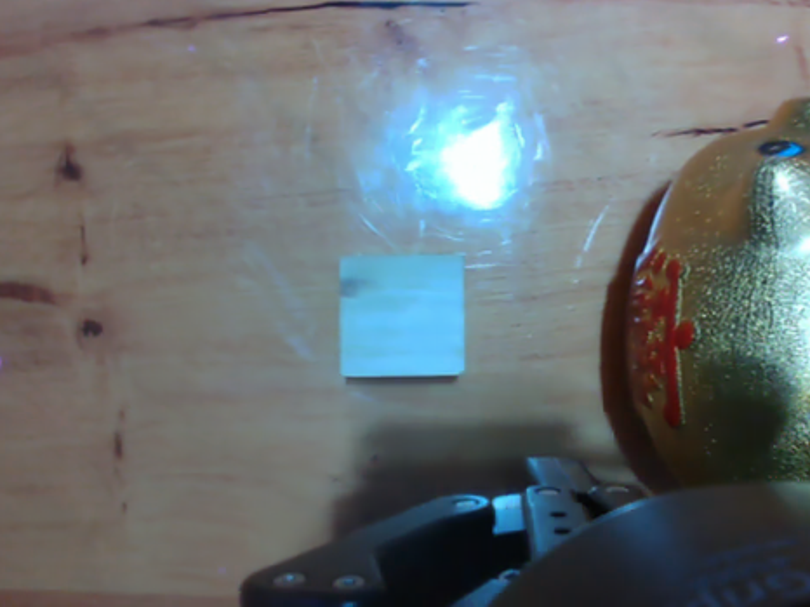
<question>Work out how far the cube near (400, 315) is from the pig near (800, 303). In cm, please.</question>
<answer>14.3 cm</answer>
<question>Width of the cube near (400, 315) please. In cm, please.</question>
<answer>5.0 cm</answer>
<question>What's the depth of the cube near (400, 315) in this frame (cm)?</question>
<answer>31.3 cm</answer>
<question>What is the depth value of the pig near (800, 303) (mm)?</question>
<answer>245 mm</answer>
